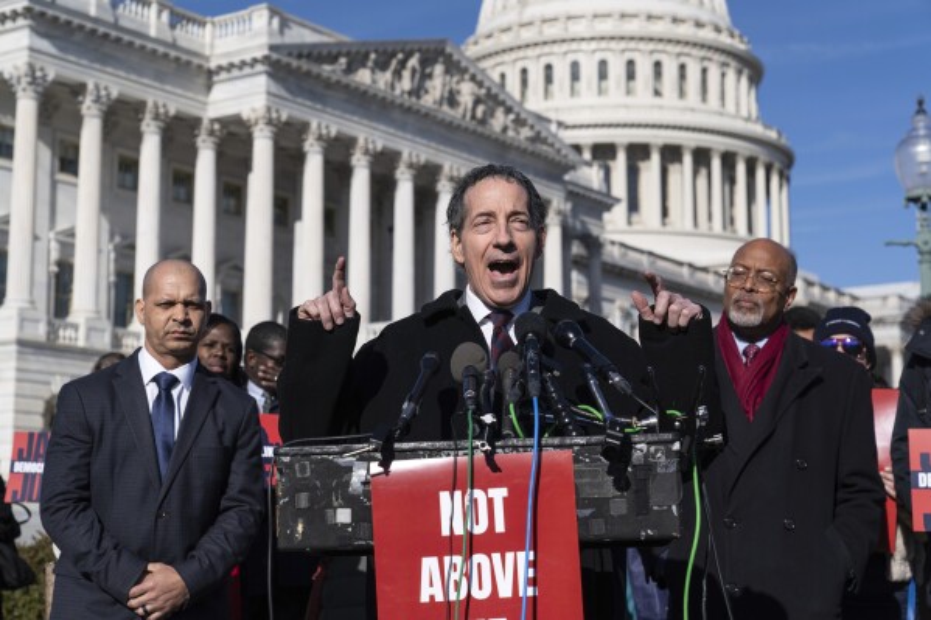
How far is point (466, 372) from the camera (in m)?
4.49
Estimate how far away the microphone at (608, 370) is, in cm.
432.0
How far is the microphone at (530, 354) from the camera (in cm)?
428.9
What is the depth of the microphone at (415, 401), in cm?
421.5
